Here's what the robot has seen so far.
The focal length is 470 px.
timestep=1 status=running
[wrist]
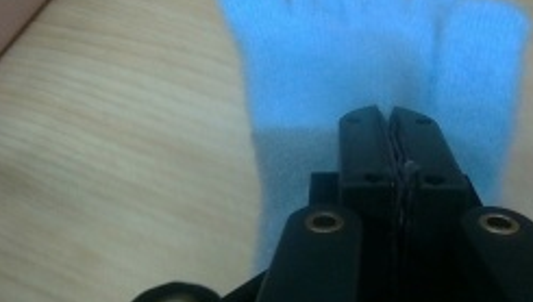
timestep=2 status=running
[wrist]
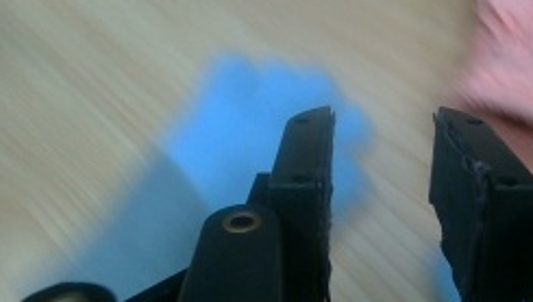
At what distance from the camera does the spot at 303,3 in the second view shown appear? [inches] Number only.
9.6

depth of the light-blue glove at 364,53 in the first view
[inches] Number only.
7.0

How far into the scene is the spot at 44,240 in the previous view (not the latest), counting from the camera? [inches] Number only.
8.3

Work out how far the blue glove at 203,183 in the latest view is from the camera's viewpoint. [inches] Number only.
7.1

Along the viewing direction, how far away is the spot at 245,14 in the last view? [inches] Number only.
9.5

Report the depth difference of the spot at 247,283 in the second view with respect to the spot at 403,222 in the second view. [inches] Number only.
-4.5

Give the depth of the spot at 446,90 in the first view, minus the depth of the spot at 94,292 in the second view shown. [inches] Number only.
3.9

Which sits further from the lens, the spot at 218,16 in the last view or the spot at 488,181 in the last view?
spot at 218,16 in the last view

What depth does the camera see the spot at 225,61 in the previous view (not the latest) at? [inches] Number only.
9.1

